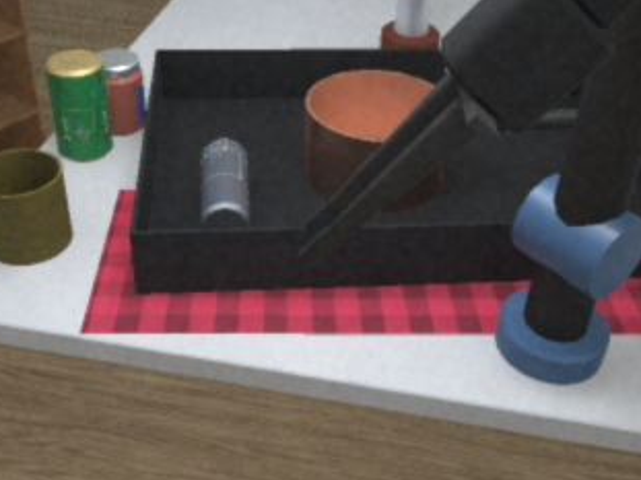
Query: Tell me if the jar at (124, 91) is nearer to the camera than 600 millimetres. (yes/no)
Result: no
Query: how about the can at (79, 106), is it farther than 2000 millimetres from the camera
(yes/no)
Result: no
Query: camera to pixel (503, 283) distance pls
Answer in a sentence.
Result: It's 847 millimetres away.
